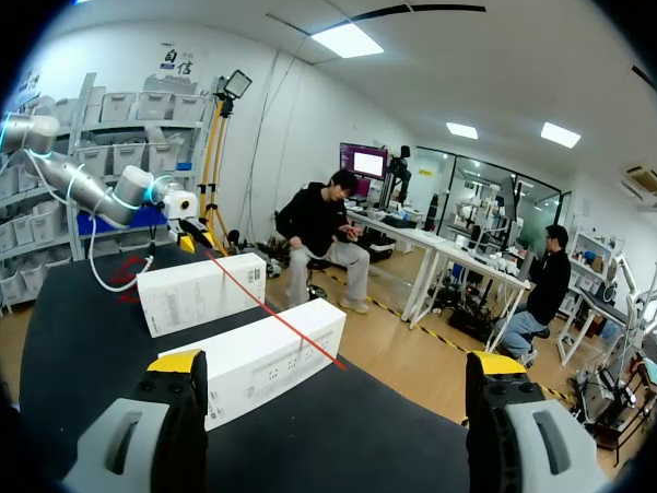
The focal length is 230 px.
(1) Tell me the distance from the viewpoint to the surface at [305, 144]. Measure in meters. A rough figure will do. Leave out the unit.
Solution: 3.05
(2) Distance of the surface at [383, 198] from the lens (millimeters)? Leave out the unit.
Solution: 3172
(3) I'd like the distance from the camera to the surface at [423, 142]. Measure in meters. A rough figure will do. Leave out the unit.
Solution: 5.22
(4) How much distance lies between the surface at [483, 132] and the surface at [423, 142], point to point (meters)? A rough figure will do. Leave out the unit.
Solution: 2.07
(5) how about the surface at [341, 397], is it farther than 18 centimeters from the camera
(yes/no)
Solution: yes
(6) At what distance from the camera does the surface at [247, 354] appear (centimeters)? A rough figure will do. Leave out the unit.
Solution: 24
